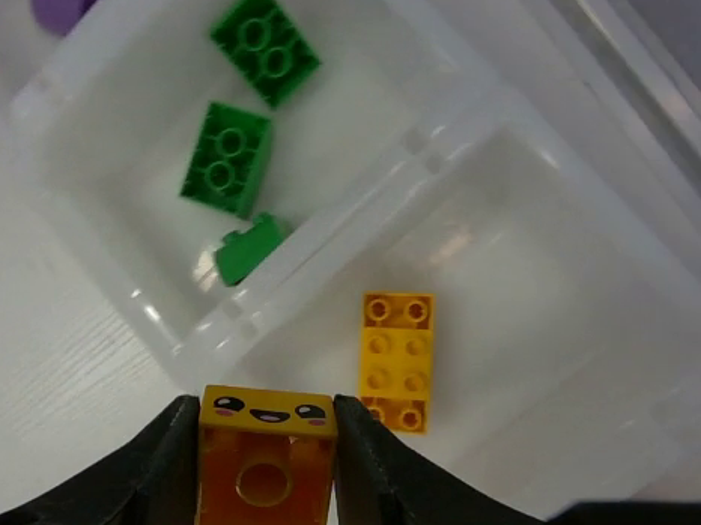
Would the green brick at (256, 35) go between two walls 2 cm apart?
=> No
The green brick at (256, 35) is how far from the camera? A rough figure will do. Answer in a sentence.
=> The estimated depth of the green brick at (256, 35) from the camera is 26 cm.
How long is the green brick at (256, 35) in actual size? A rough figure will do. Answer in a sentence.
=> Lengthwise, the green brick at (256, 35) comes in at around 4 cm.
